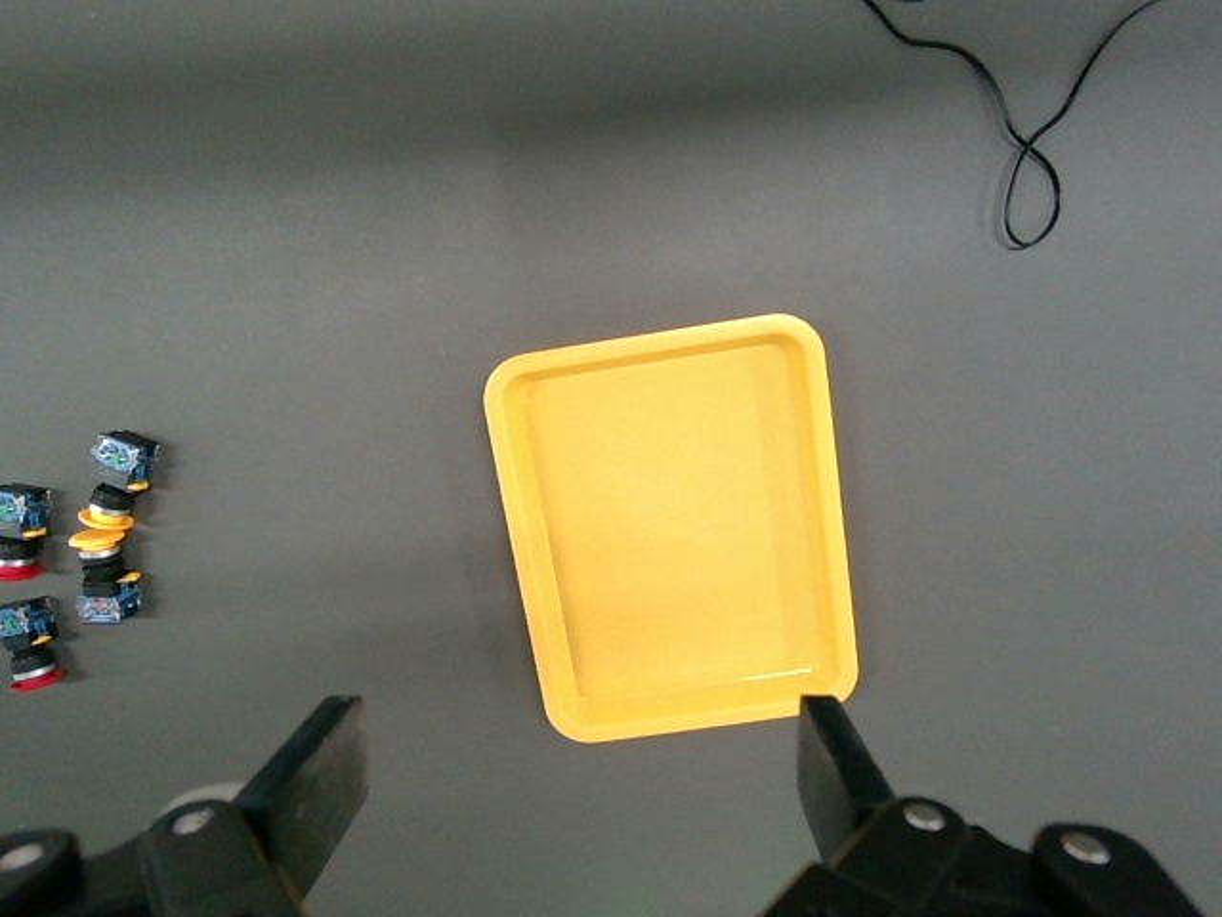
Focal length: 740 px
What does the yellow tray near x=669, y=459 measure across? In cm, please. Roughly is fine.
I'd estimate 26 centimeters.

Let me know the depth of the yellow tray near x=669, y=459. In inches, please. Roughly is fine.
It's 24 inches away.

